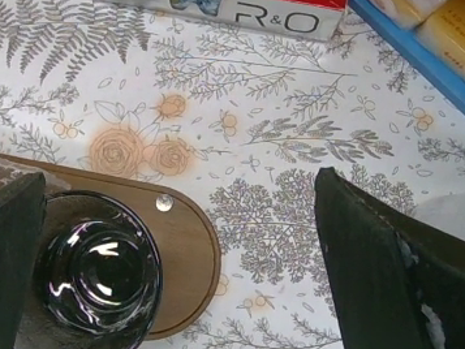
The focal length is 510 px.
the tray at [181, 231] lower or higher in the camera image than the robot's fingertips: lower
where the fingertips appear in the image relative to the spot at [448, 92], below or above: below
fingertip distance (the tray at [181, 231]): 20.0 centimeters
